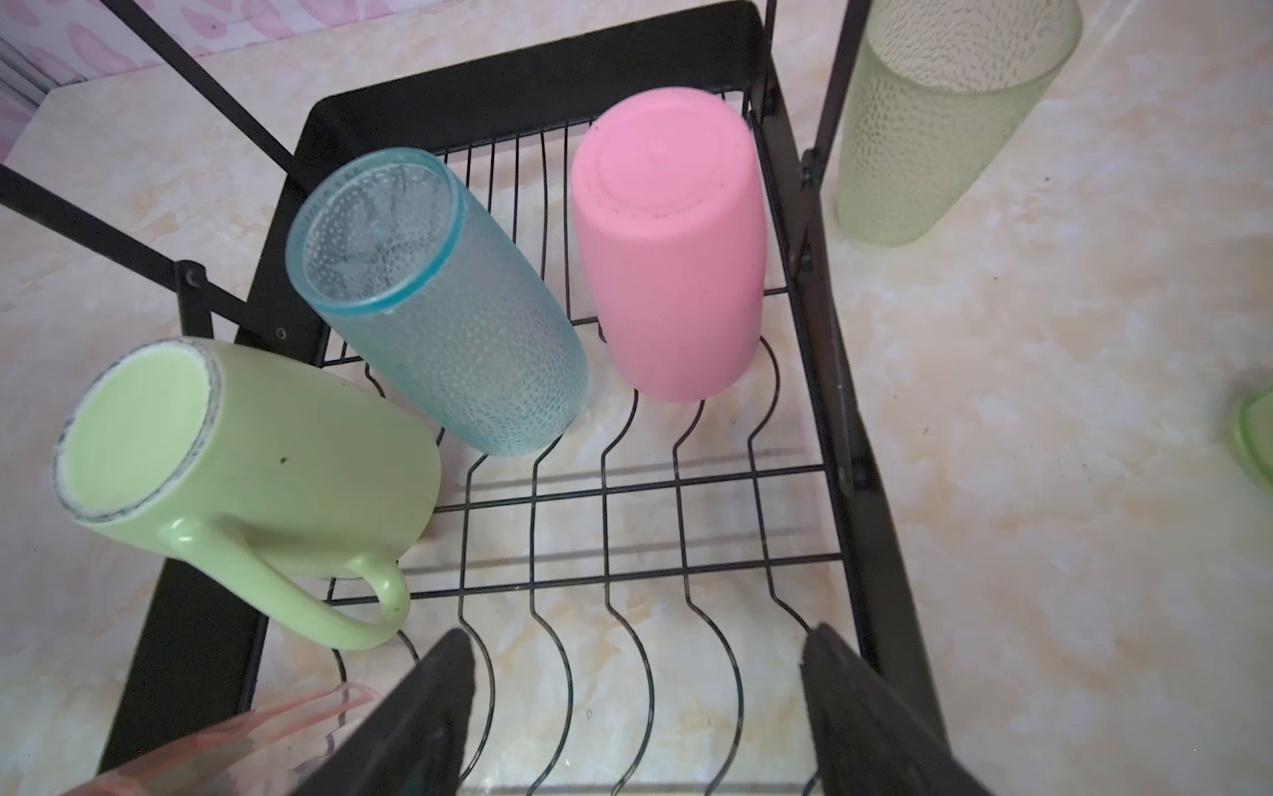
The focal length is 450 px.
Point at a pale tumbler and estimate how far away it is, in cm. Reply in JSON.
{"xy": [917, 111], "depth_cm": 17.8}
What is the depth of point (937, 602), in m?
0.196
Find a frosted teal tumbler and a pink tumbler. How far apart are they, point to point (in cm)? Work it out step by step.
Frosted teal tumbler: pixel (408, 269), depth ≈ 12.9 cm
Pink tumbler: pixel (665, 178), depth ≈ 13.6 cm
Offset across the image ≈ 8.0 cm
Depth offset = 13.6 - 12.9 = 0.7 cm
Distance = √(offset across the image² + depth offset²) = √(8.0² + 0.7²) = 8.0 cm
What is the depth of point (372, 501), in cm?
18.4
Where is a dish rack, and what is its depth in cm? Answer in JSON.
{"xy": [497, 114], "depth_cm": 29.8}
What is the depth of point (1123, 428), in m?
0.207
